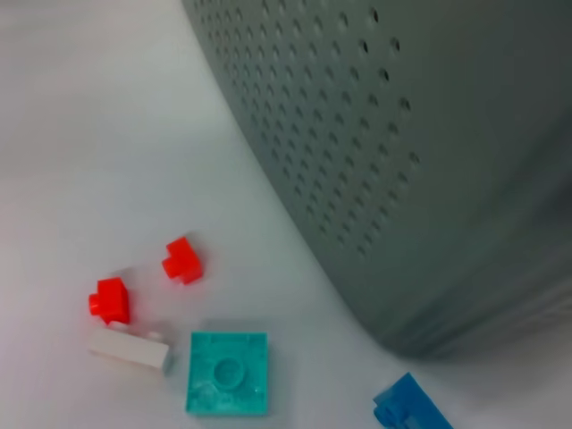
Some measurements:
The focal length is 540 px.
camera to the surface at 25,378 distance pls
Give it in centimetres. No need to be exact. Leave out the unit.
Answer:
22
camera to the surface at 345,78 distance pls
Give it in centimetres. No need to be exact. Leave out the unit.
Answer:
16
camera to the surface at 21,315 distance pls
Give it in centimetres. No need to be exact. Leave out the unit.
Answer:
23
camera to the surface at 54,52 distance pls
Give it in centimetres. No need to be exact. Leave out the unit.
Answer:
30
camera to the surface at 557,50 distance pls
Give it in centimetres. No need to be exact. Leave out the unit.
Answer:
9
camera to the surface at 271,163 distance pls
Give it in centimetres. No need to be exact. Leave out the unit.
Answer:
25
